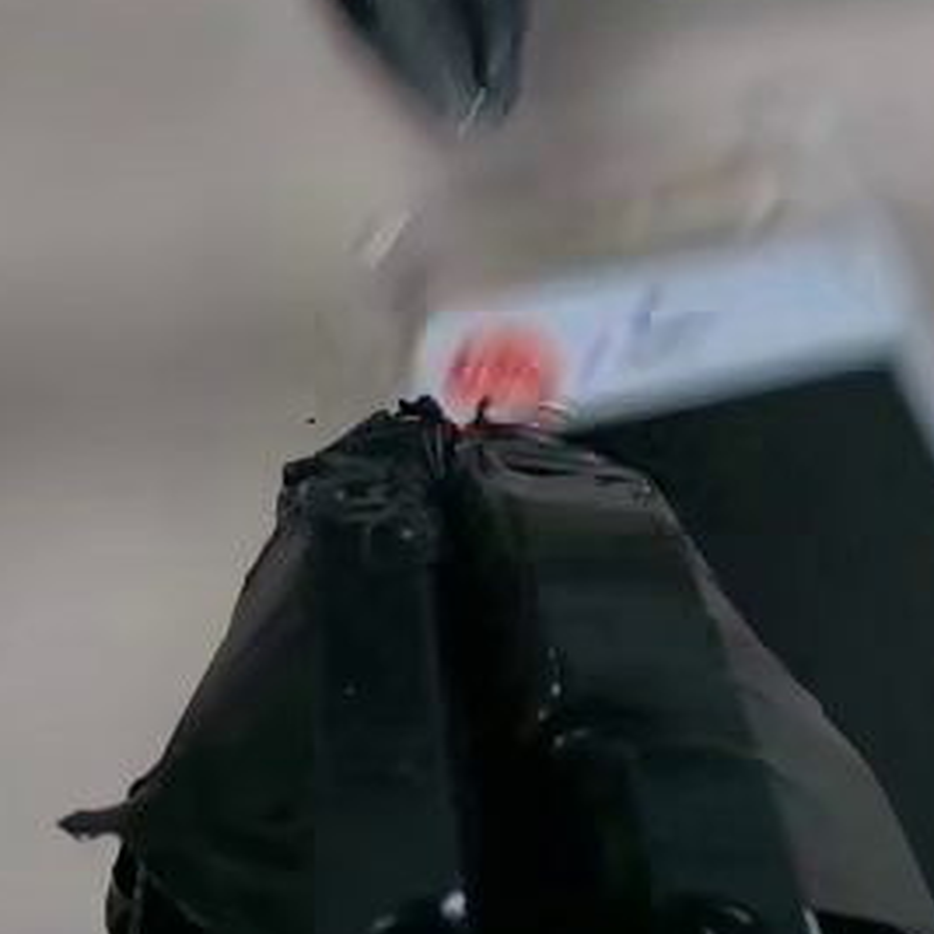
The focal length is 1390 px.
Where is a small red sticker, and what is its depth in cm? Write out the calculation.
Position in the image: (505, 369)
Endpoints: (446, 370), (561, 370)
Size in the image = 561 - 446 = 115 px
Real size ≈ 1.3 cm
Distance from the camera = focal length · real size / size in the image = 1390 · 1.3 / 115 = 15.7 cm
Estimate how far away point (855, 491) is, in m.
0.15
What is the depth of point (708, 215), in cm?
16.5
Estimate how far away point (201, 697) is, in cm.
7.0
